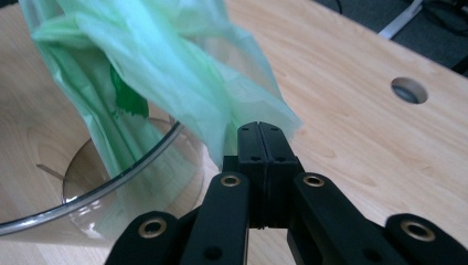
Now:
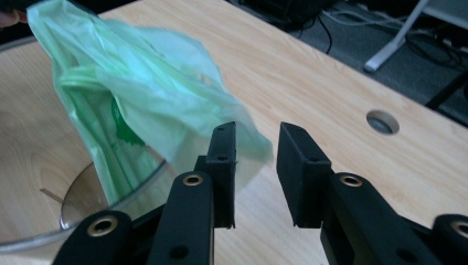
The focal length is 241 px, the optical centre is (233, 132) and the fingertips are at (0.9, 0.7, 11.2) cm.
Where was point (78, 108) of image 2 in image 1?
[64, 69]
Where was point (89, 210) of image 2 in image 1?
[93, 186]
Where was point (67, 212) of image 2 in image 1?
[69, 189]
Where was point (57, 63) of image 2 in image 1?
[35, 12]
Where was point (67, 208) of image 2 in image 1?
[69, 185]
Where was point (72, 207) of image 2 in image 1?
[74, 183]
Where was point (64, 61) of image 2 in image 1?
[44, 9]
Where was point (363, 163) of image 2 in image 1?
[389, 135]
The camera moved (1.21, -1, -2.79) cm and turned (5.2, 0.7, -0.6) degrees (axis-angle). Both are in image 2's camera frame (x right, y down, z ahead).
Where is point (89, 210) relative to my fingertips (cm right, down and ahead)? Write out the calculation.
In image 1: (93, 186)
Lens distortion: small
With the camera's turn undone = (93, 186) rotated by (-5.2, -0.7, 0.6) degrees = (85, 208)
Parallax in x = 85 - 89 = -4 px, too small to triangulate
Depth by eye ≈ 26.1 cm
Right of the camera ≈ -15.7 cm
Down from the camera ≈ 8.6 cm
Offset = (right, down, depth) - fingertips = (-15.7, 8.6, 26.1) - (0.9, 0.7, 11.2) = (-16.6, 7.9, 14.9) cm
Would the fingertips close on that exact spot? no
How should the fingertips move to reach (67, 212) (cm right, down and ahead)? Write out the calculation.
In image 1: (69, 189)
Lens distortion: small
With the camera's turn undone = (69, 189) rotated by (-5.2, -0.7, 0.6) degrees = (60, 211)
Parallax in x = 60 - 67 = -7 px, too small to triangulate
Depth by eye ≈ 25.9 cm
Right of the camera ≈ -18.0 cm
Down from the camera ≈ 8.8 cm
Offset = (right, down, depth) - fingertips = (-18.0, 8.8, 25.9) - (0.9, 0.7, 11.2) = (-18.9, 8.1, 14.7) cm
Would the fingertips close on that exact spot? no
